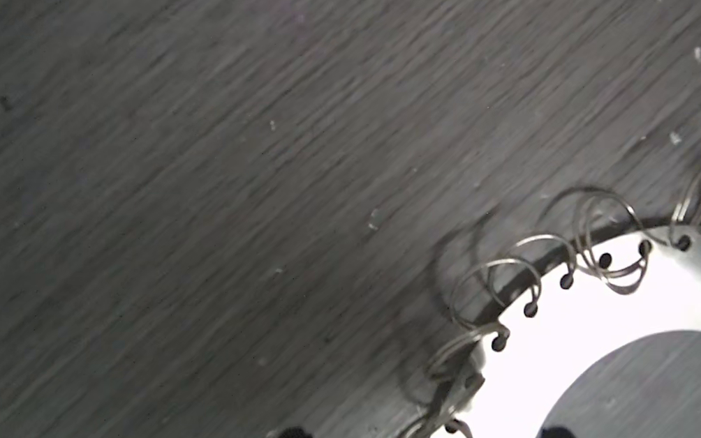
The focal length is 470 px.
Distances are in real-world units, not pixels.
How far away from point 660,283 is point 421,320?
6.6cm

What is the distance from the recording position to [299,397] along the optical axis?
120 millimetres

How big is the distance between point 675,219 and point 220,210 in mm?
117

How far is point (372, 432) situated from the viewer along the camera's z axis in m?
0.122

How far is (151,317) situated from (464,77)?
0.294ft

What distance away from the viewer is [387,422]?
0.400 ft

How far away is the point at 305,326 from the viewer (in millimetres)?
117

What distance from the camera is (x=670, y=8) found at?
0.106m

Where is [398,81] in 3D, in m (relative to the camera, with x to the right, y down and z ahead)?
(0.012, -0.031, 0.109)

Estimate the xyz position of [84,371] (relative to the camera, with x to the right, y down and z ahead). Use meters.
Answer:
(-0.059, 0.032, 0.118)

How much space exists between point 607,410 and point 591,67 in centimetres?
8.7

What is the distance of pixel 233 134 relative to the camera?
0.361 feet

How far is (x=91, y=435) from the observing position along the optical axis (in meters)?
0.120

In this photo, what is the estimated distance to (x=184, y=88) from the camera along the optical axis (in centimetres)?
10.8
